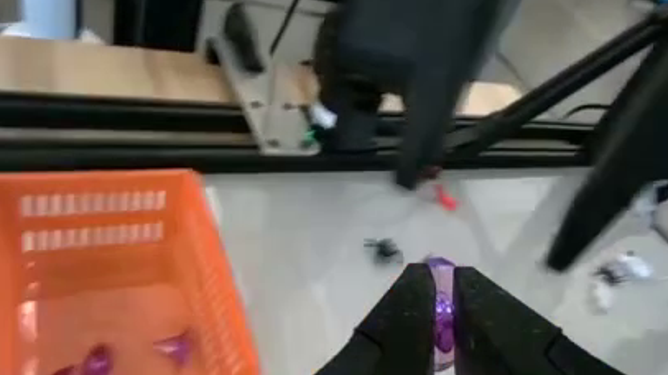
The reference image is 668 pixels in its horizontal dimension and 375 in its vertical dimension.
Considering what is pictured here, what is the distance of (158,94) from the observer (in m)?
0.499

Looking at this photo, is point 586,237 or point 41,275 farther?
point 41,275

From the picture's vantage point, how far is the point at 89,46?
0.522 meters

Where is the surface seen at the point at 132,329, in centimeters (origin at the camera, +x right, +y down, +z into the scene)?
(-11.3, 8.1, 31.5)

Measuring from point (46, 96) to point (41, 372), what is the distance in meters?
0.223

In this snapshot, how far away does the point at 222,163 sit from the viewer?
1.437 feet

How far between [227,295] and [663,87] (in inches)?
9.58

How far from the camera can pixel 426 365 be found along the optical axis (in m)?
0.064

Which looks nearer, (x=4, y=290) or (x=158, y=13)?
(x=4, y=290)

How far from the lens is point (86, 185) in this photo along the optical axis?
32.3 cm

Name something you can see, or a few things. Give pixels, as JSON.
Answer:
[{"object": "tiny purple trinket", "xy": [443, 328]}]

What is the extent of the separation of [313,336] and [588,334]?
0.782 ft

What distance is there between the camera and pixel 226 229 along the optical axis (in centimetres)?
39.7

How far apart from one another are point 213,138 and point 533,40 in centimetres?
292.5

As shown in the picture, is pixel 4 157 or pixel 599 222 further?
pixel 4 157

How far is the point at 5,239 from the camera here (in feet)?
1.030

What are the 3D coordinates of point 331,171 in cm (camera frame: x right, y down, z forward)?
(0.0, -1.4, 48.2)

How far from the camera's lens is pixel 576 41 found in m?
3.189
